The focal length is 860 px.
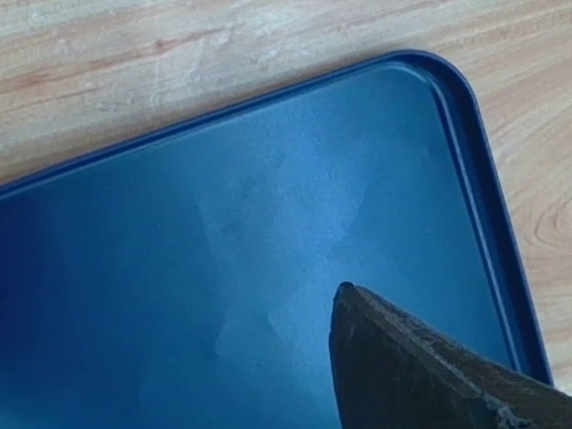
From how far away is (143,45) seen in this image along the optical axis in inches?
9.40

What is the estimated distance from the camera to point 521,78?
28.3 centimetres

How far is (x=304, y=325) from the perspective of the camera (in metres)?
0.265

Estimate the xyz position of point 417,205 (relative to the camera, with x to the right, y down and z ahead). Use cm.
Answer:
(3.8, -0.3, 27.3)

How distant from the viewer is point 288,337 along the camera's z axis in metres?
0.263

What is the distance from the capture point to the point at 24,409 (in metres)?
0.236

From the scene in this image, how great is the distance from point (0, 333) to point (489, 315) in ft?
0.499

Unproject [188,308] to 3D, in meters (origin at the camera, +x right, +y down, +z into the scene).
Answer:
(-0.029, 0.028, 0.251)

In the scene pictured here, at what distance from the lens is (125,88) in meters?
0.238

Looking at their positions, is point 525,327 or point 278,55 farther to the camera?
point 525,327

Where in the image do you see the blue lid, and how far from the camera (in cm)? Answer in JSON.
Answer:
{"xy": [190, 402], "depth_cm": 25.4}

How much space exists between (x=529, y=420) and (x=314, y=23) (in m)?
0.181

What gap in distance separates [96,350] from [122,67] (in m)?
0.081

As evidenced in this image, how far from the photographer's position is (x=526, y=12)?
0.282 metres

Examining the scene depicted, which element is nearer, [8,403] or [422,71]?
[8,403]

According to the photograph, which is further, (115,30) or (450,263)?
(450,263)

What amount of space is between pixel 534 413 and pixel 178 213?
0.161 m

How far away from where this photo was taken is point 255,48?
25.1 cm
